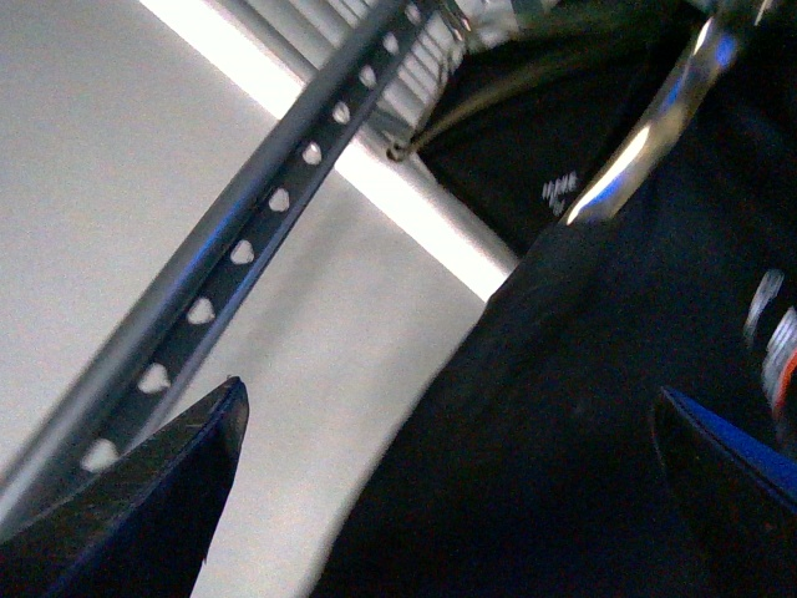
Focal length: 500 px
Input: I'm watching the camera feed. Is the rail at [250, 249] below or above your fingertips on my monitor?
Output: above
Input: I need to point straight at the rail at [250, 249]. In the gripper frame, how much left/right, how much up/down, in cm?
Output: 12.8 to the left and 9.4 down
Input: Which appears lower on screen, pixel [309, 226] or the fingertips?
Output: the fingertips
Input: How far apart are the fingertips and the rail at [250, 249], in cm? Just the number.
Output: 33.2
